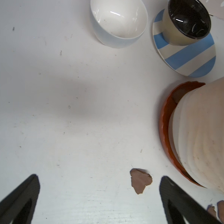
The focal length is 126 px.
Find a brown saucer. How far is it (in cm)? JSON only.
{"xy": [166, 120], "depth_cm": 27.1}
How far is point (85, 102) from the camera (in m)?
0.25
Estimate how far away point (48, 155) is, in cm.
22.1
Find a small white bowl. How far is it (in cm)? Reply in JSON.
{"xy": [117, 25], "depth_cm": 29.1}
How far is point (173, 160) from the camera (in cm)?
25.2
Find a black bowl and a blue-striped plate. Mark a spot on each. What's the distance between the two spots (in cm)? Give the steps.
Black bowl: at (187, 19), depth ≈ 31.3 cm
Blue-striped plate: at (185, 57), depth ≈ 33.5 cm
Difference across the image ≈ 8.3 cm
Depth difference = 33.5 - 31.3 = 2.2 cm
Straight-line distance = √(difference across the image² + depth difference²) = √(8.3² + 2.2²) = 8.6 cm
